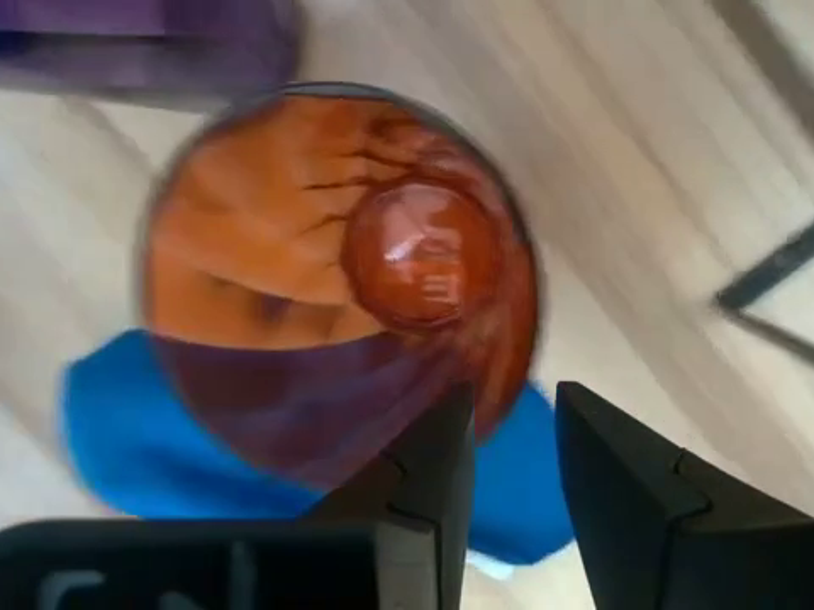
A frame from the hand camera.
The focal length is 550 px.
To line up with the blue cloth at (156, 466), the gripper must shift left.
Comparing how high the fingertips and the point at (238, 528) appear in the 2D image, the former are higher.
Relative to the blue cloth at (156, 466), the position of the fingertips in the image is higher.
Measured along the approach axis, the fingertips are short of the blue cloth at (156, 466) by 81 mm.
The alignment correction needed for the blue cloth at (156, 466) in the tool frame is 133 mm to the left and 78 mm down.
